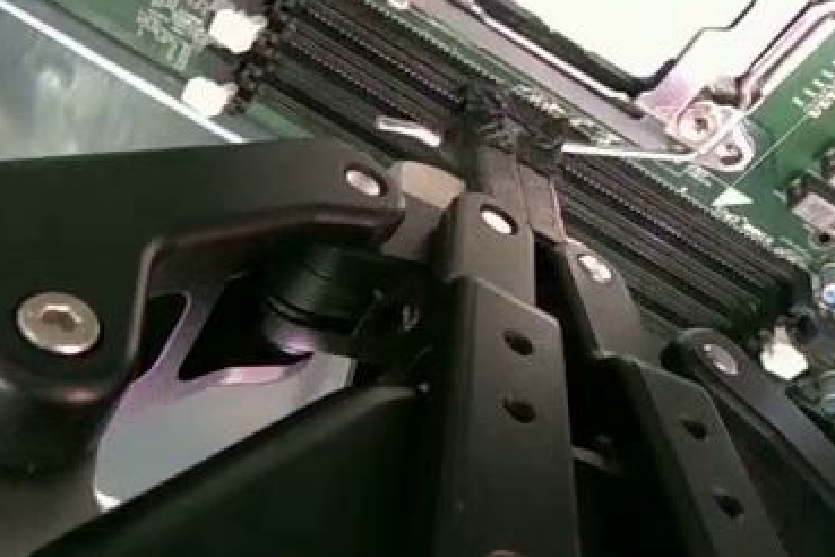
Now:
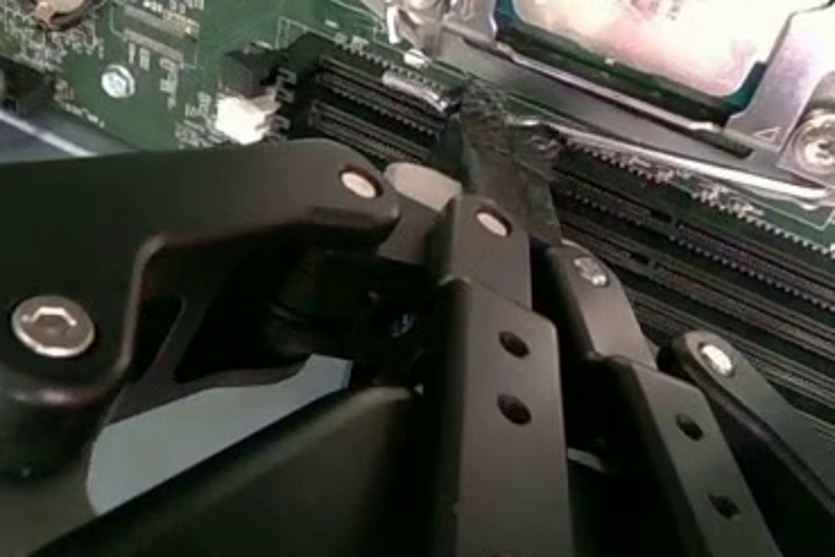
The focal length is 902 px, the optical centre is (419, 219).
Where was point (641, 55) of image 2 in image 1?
[585, 36]
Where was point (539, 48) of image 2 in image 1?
[505, 14]
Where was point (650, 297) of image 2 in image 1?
hidden
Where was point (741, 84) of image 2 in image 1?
[654, 71]
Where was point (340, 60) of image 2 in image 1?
out of view
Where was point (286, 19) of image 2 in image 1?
out of view
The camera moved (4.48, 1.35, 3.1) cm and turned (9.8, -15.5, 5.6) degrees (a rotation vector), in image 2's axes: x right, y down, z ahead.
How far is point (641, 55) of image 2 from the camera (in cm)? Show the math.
Same point in image 1: (585, 36)
Lens distortion: small
Without the rotation = (585, 36) rotated by (-9.8, 15.5, -5.6) degrees = (837, 155)
Disparity in x = 837 − 641 = 196 px
Pixels from centre = 837 − 419 = 418 px
Depth = (focal length × move right − pixels from centre × move ahead) ÷ disparity = (902 × 4.48 − 418 × 3.1) ÷ 196 = (4040.96 − 1295.8) ÷ 196 = 2745.16 ÷ 196 = 14.0 cm
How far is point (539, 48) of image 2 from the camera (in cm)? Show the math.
Same point in image 1: (505, 14)
Lens distortion: small
Without the rotation = (505, 14) rotated by (-9.8, 15.5, -5.6) degrees = (745, 145)
Disparity in x = 745 − 539 = 206 px
Pixels from centre = 745 − 419 = 326 px
Depth = (focal length × move right − pixels from centre × move ahead) ÷ disparity = (902 × 4.48 − 326 × 3.1) ÷ 206 = (4040.96 − 1010.6) ÷ 206 = 3030.36 ÷ 206 = 14.7 cm
